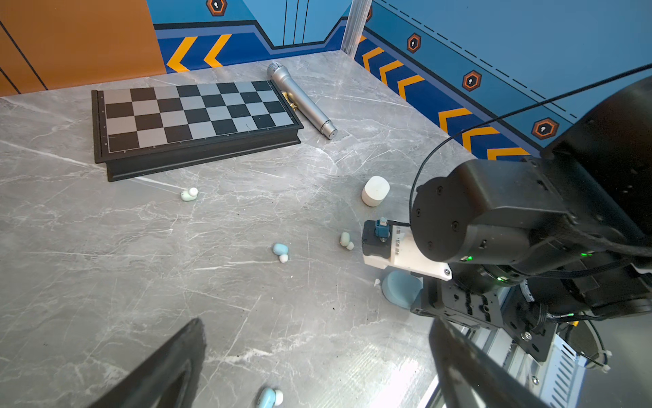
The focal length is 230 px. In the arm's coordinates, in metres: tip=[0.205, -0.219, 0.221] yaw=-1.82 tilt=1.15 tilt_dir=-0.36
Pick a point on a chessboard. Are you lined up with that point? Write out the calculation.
Chessboard: pixel (159, 128)
Spot straight below the gripper: (272, 370)
Error right in the image ~ -0.213 m
Error up in the image ~ 0.293 m
Image right, in the arm's axes = (cos(yaw), sin(yaw)) = (cos(-1.82), sin(-1.82)) = (-0.247, -0.969)
Image up, in the arm's axes = (-sin(yaw), cos(yaw)) = (0.969, -0.247)
Move = error right * image right + error up * image up = -0.213 * (-0.247, -0.969) + 0.293 * (0.969, -0.247) = (0.337, 0.134) m
New position = tip + move = (0.205, -0.219) + (0.337, 0.134) = (0.542, -0.085) m
Distance to move = sqrt(0.337**2 + 0.134**2) = 0.363 m
Lined up (within 0.02 m)? 0.363 >= 0.02, so no
